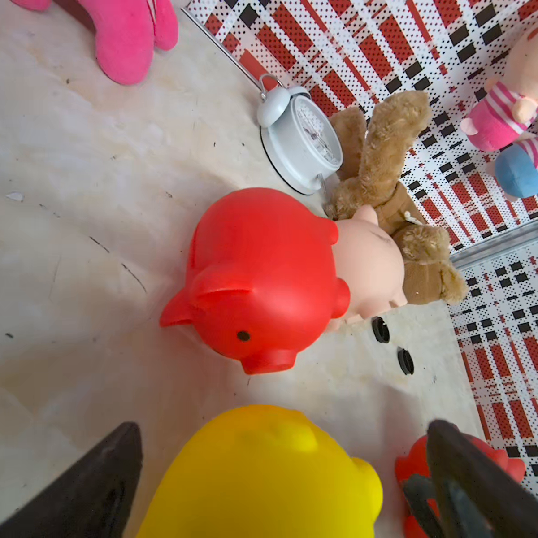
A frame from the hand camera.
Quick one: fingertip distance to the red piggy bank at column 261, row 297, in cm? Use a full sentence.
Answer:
The distance separating the red piggy bank at column 261, row 297 from the fingertips is 8.1 centimeters.
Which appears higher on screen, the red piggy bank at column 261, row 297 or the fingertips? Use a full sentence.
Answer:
The red piggy bank at column 261, row 297 is higher in the picture.
